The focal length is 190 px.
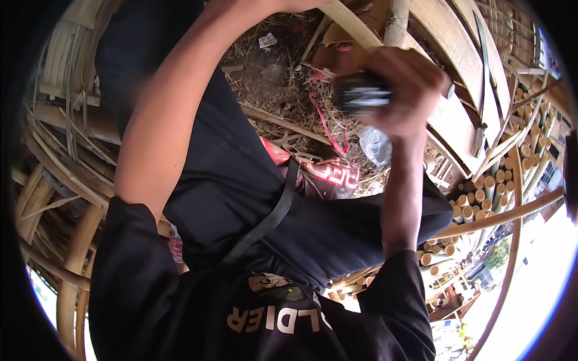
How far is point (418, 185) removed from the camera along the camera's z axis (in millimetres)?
221

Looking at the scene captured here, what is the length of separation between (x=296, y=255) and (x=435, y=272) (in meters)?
1.375

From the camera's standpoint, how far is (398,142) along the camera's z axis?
0.570 feet

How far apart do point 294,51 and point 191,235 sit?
522 mm

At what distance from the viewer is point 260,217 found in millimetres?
262

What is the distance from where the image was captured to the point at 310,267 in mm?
346

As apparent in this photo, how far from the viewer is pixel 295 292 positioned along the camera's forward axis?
196 mm

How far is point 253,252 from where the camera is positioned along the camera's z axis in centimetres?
28.8

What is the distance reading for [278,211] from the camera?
270mm

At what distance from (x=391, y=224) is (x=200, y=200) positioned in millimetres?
301

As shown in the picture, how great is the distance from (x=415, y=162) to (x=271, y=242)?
242 mm

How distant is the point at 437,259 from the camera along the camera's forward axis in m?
1.171

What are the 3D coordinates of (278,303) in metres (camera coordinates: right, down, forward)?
(-0.019, 0.139, 0.169)

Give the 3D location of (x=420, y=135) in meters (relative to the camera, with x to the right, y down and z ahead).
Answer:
(0.132, -0.045, 0.160)

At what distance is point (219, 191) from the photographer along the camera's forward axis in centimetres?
23.2

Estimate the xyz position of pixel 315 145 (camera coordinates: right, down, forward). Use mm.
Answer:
(69, -112, 641)
